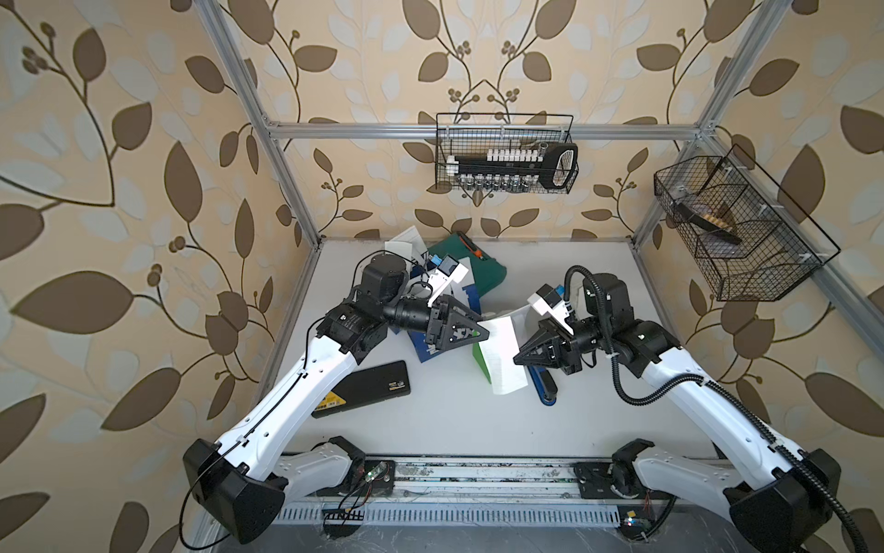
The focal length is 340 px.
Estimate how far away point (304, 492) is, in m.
0.543
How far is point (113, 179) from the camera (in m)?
0.543
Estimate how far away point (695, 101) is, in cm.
88.8
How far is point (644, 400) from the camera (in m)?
0.485
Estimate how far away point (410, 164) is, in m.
1.019
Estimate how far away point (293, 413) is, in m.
0.426
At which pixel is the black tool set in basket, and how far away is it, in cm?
(554, 165), 84.9 cm
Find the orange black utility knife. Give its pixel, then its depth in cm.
(462, 236), 110.2 cm
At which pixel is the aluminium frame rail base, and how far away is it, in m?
(443, 492), 0.741 m
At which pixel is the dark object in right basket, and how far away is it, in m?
(724, 234), 0.781 m
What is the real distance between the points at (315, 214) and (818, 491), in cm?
128.5
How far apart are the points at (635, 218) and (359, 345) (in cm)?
106.9
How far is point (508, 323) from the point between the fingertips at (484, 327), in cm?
4.2
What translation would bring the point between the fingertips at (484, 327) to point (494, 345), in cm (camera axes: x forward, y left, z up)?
1.6, -1.9, -3.5
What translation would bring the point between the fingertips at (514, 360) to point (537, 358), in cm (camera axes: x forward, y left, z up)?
0.9, -4.3, 0.0
